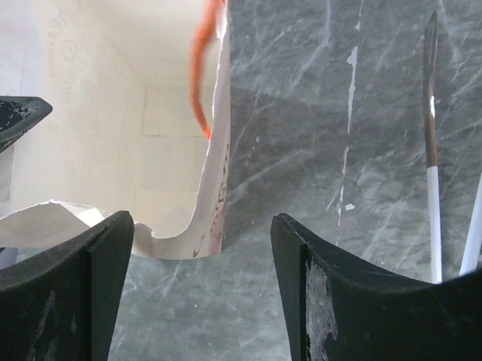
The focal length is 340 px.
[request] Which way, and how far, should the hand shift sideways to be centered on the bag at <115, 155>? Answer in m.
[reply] Approximately 0.097 m left.
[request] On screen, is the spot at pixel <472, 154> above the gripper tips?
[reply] Yes.
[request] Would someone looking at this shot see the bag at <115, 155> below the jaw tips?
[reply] No.
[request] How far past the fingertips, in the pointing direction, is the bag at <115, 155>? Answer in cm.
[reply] Still 16.1 cm.
